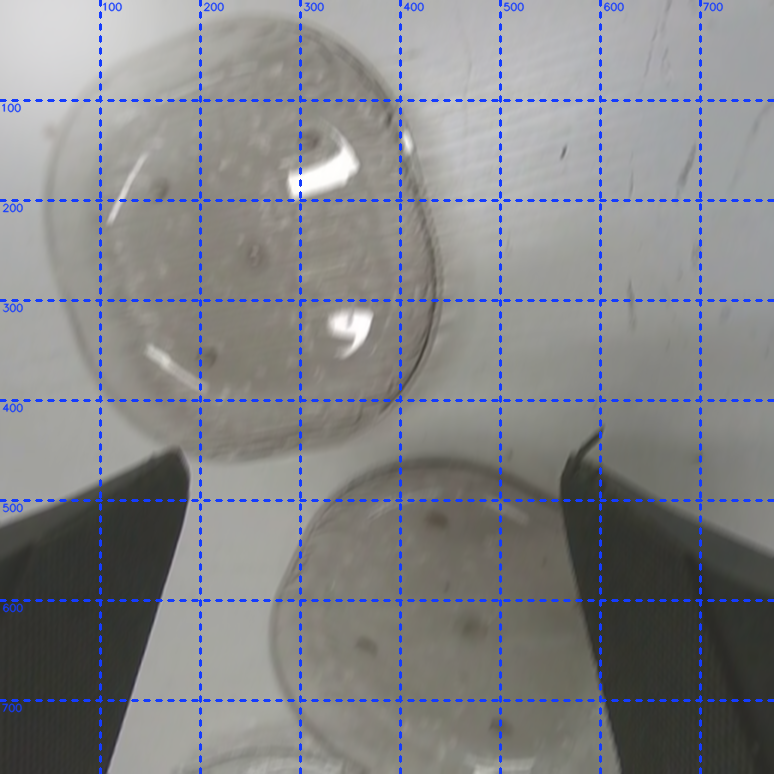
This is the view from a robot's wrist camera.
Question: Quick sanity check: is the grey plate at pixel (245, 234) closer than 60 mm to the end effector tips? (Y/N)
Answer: N

